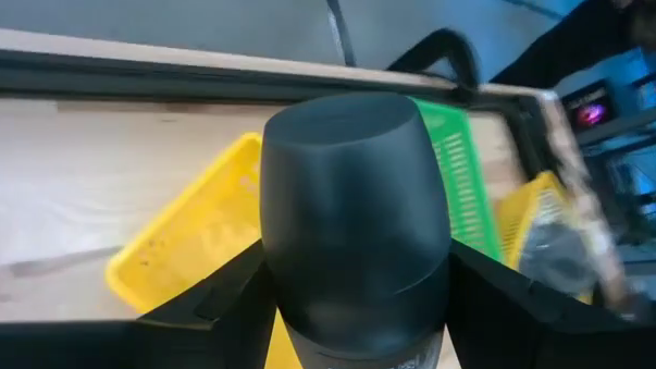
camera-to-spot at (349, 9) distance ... 156 centimeters
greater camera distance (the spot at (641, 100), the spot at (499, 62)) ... the spot at (499, 62)
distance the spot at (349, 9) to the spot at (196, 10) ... 72 centimeters
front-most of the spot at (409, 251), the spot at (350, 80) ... the spot at (409, 251)
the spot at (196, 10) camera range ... 110 centimeters
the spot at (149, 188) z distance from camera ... 23 centimeters
